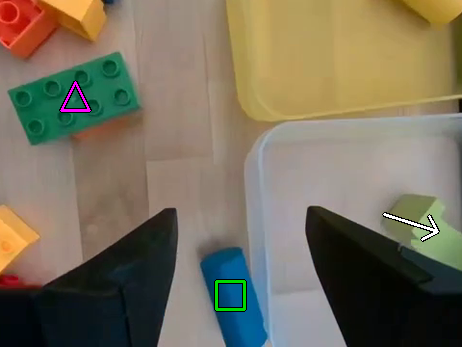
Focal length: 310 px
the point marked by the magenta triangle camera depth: 17 centimetres
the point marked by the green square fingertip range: 11 centimetres
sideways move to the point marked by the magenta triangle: 8 centimetres to the left
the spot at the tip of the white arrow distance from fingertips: 19 centimetres
